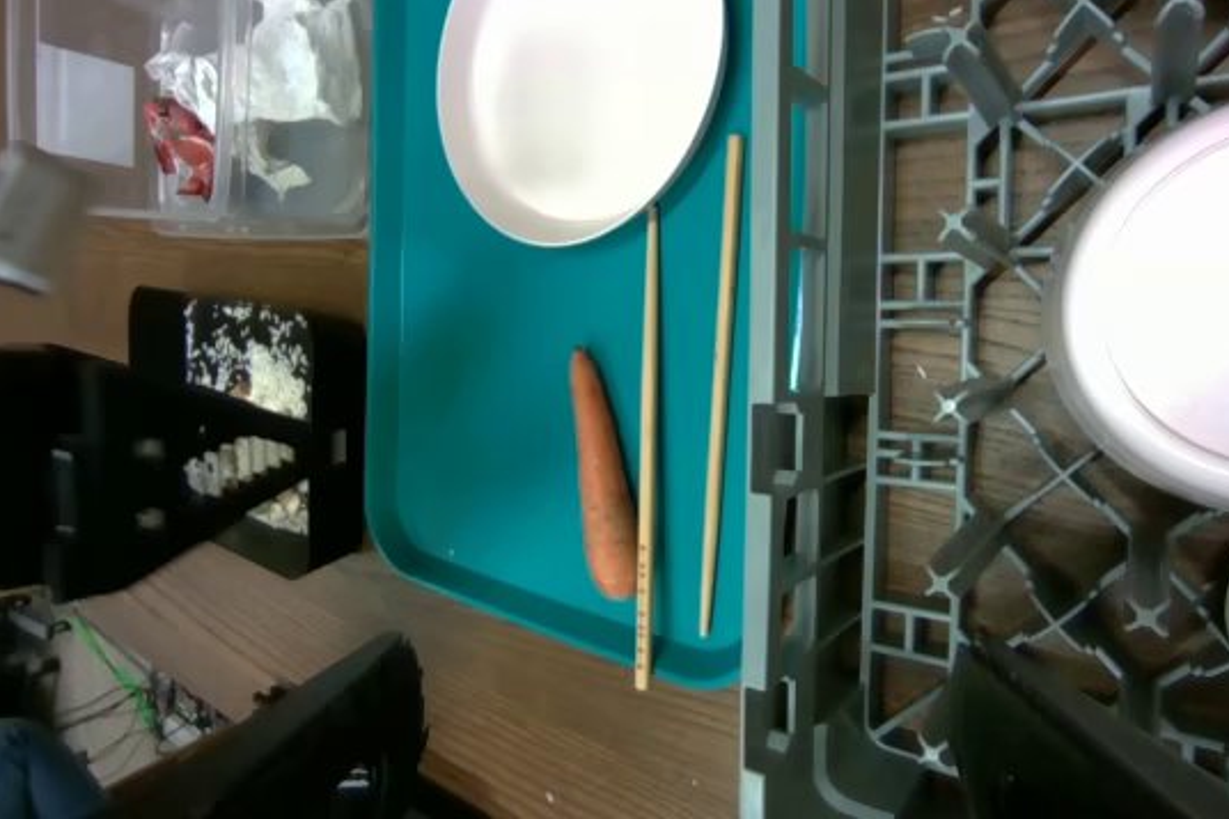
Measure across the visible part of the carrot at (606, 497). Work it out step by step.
Actual size ≈ 11.8 cm
Edges: (595, 366), (616, 597)
Size in pixels = √((616 − 595)² + (597 − 366)²) = 232 px
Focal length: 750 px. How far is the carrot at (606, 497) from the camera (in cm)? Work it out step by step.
Depth = focal length × actual size ÷ size in pixels = 750 × 11.8 ÷ 232 = 38.1 cm
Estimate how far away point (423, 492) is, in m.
0.482
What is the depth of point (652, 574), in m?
0.369
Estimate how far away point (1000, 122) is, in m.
0.268
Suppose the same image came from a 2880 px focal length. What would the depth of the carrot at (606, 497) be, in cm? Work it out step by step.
Depth = focal length × actual size ÷ size in pixels = 2880 × 11.8 ÷ 232 = 146.5 cm
